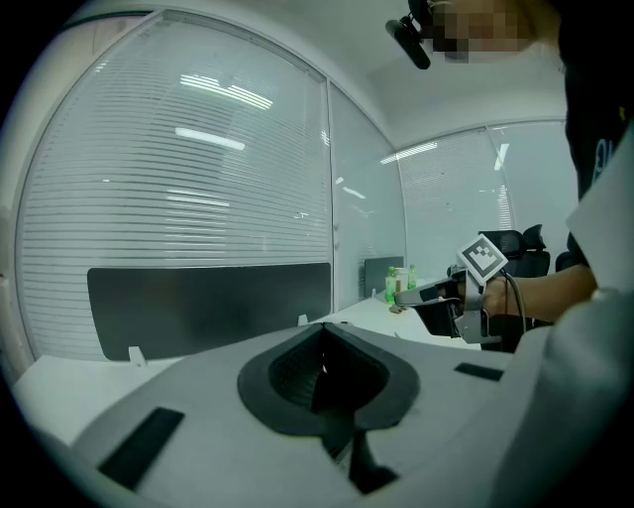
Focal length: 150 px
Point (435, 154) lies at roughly 1.302m from the camera.
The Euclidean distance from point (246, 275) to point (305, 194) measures 0.413m.
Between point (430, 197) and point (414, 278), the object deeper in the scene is point (430, 197).
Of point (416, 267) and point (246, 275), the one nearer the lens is point (246, 275).
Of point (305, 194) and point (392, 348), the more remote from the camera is point (305, 194).
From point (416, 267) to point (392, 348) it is 1.816m.
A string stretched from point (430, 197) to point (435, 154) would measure 0.552m.
